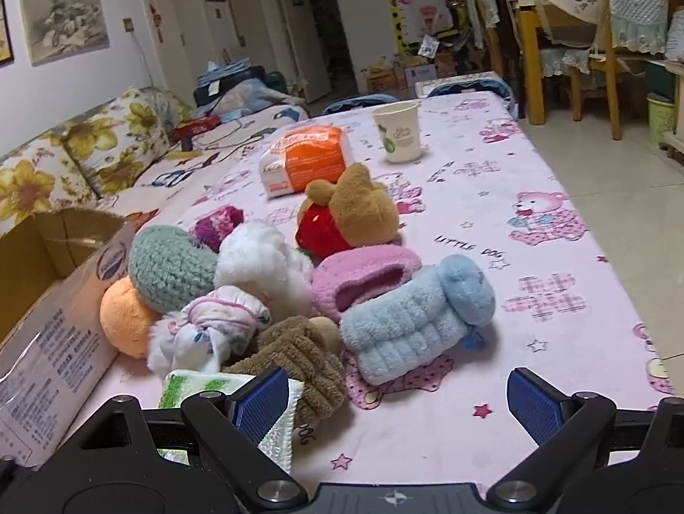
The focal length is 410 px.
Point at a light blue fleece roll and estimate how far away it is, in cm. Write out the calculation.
Location: (417, 317)
Edges: (402, 284), (439, 356)
Apparent size = √((439 - 402)² + (356 - 284)²) = 81 px
True size ≈ 3.8 cm
Distance from the camera = focal length · true size / apparent size = 410 · 3.8 / 81 = 19.2 cm
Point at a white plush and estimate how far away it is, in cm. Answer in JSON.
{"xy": [259, 268], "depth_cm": 20.0}
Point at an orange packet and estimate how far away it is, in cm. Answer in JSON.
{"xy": [308, 159], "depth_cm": 43.3}
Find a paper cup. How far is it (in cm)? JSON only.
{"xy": [399, 131], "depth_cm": 44.8}
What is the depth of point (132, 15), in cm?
142.4
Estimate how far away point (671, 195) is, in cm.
106.0
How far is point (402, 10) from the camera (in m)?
3.173
